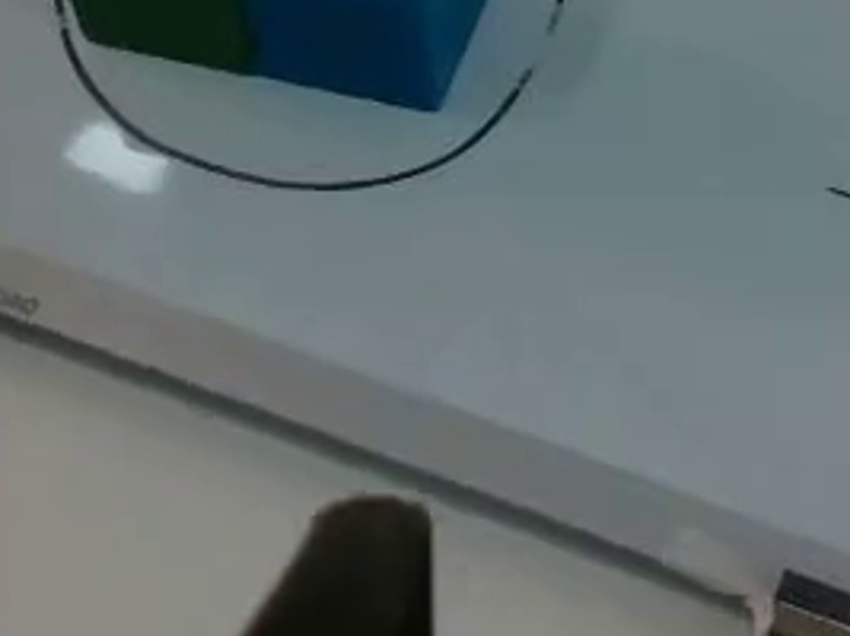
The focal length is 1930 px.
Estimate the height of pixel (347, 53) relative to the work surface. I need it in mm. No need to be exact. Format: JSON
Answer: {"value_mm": 26}
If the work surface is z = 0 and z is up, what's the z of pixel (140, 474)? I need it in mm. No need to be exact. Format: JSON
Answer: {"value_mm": 0}
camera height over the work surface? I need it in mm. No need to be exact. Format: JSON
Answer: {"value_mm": 378}
